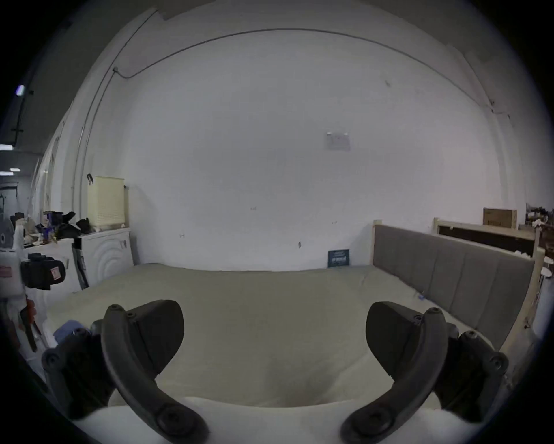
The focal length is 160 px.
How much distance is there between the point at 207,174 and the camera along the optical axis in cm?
119.6

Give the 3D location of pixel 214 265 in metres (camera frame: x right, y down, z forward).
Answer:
(-0.503, 0.345, 1.235)

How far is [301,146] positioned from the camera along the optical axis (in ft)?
3.775

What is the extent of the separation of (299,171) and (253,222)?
509 mm

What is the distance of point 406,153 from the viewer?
1090 mm

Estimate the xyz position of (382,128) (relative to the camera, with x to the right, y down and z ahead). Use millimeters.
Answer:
(921, -820, 1084)

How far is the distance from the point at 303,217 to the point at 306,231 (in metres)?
0.102

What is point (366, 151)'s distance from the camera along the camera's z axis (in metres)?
1.123

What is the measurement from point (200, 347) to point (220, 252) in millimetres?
864

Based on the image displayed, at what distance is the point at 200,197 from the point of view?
3.972ft

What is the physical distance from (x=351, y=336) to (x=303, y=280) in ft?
1.811

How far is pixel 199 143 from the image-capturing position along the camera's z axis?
1.180 m

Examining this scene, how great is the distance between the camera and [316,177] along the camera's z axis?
1.166 meters

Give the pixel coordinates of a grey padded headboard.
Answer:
(449, 270)

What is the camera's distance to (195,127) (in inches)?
46.15
